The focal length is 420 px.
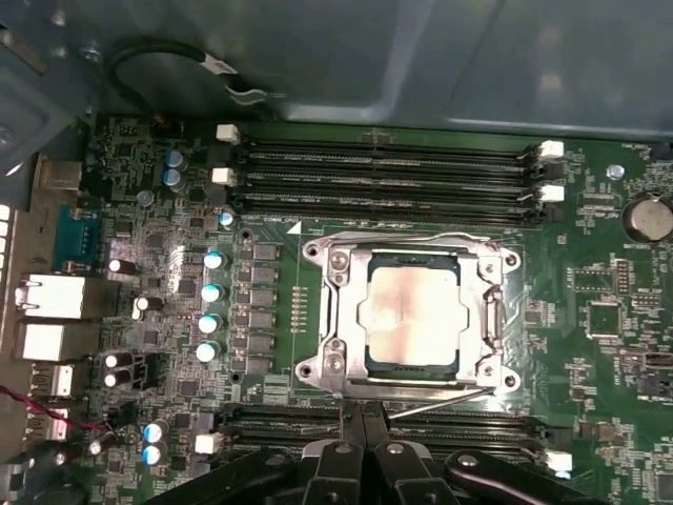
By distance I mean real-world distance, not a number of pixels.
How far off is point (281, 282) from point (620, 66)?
0.159 metres

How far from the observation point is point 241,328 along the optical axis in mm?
192

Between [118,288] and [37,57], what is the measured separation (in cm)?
10.0

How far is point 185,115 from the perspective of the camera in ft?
0.666

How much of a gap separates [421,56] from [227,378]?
6.17 inches

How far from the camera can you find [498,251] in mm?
193

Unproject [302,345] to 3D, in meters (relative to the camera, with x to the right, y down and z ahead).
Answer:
(-0.015, 0.041, 0.192)

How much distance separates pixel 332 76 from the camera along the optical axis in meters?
0.170

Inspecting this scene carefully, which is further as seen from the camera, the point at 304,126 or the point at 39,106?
the point at 304,126

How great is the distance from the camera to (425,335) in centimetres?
18.6

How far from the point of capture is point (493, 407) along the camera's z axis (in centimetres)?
18.9

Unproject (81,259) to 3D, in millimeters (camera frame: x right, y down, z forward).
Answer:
(-117, 1, 191)

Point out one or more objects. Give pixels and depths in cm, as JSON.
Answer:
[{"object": "motherboard socket", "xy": [409, 321], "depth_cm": 18.6}]

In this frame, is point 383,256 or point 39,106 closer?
point 39,106

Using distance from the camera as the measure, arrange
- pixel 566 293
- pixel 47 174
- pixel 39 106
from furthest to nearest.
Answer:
pixel 566 293 > pixel 47 174 > pixel 39 106

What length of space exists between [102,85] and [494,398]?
0.216 m

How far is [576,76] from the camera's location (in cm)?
15.7

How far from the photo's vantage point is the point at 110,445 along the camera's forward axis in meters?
0.184
